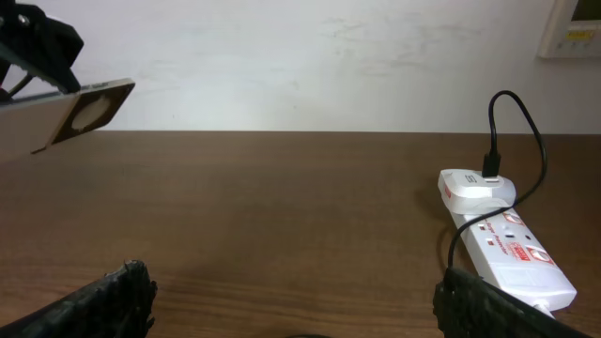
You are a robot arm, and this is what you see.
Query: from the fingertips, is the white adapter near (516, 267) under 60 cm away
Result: Yes
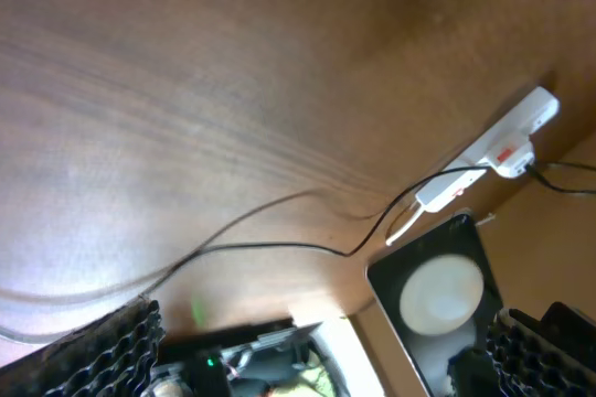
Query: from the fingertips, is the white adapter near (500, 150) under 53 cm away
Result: Yes
